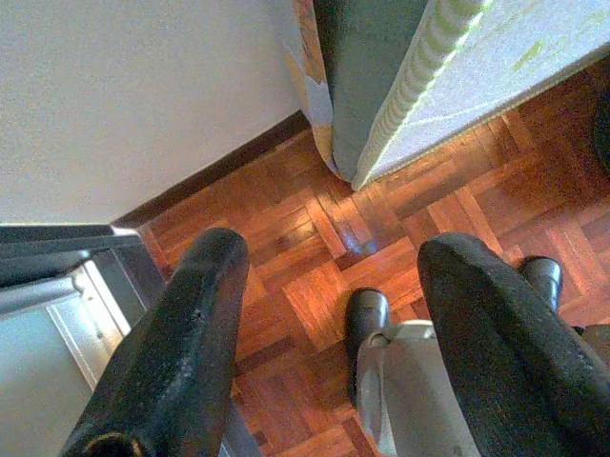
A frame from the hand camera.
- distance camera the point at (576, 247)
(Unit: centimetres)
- 64.2 centimetres
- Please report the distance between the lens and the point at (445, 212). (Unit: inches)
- 26.0 inches
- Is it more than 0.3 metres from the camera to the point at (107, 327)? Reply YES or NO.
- YES
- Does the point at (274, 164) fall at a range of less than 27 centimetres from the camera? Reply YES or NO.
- NO
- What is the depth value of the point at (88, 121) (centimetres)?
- 33.0 centimetres
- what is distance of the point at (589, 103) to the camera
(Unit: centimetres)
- 63.0 centimetres
